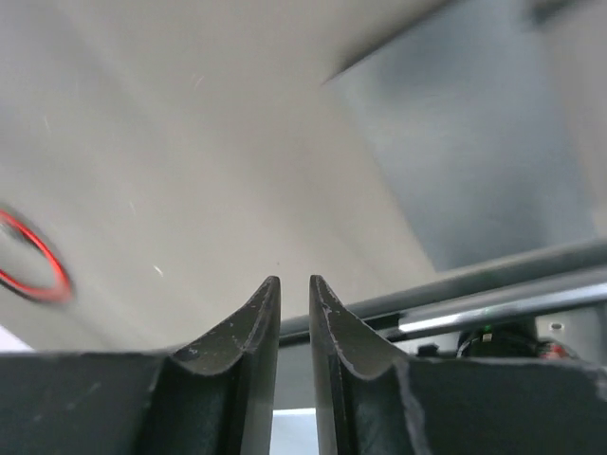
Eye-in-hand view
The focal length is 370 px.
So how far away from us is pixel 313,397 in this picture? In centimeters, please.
About 48.0 cm from the camera.
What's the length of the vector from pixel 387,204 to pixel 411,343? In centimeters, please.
It's about 15.4 cm.
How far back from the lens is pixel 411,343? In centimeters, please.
I'd say 35.6 cm.
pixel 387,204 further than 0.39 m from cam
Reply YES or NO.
NO.
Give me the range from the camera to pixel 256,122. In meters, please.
0.274 m from the camera.
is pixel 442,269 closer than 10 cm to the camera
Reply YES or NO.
NO.
